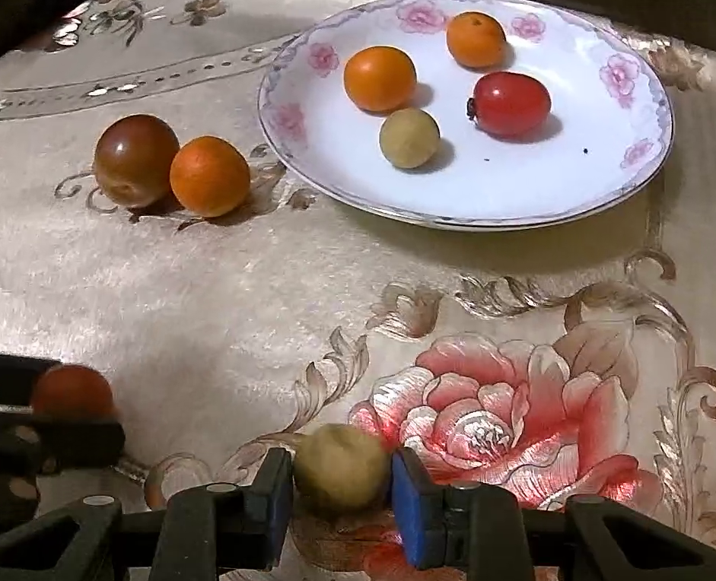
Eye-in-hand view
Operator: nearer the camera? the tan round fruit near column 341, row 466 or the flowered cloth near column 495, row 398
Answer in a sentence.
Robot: Weighing the tan round fruit near column 341, row 466 against the flowered cloth near column 495, row 398 for camera distance, the nearer is the tan round fruit.
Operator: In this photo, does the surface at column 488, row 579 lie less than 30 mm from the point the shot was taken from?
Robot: nope
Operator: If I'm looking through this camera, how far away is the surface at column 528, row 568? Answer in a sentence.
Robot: The distance from the camera to the surface at column 528, row 568 is 68 mm.
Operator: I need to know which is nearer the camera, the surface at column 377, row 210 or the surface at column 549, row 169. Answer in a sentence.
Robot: Between the surface at column 549, row 169 and the surface at column 377, row 210, the nearer to the camera turns out to be the surface at column 377, row 210.
